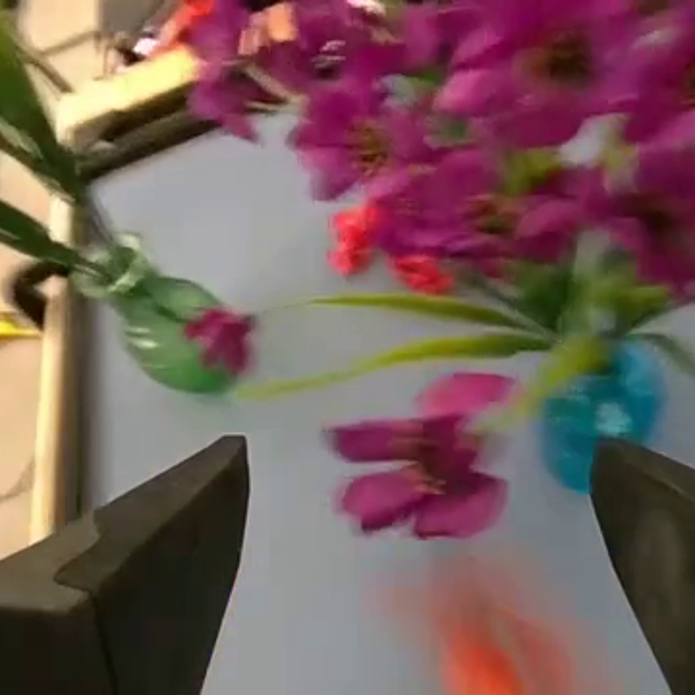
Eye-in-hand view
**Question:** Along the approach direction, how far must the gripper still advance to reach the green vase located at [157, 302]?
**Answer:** 300 mm

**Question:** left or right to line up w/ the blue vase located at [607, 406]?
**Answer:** right

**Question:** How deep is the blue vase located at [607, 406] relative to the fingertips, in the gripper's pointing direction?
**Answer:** 194 mm

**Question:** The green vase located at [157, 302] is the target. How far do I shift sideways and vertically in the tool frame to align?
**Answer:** 149 mm left, 53 mm down

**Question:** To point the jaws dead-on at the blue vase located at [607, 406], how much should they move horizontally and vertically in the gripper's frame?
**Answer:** 112 mm right, 79 mm down

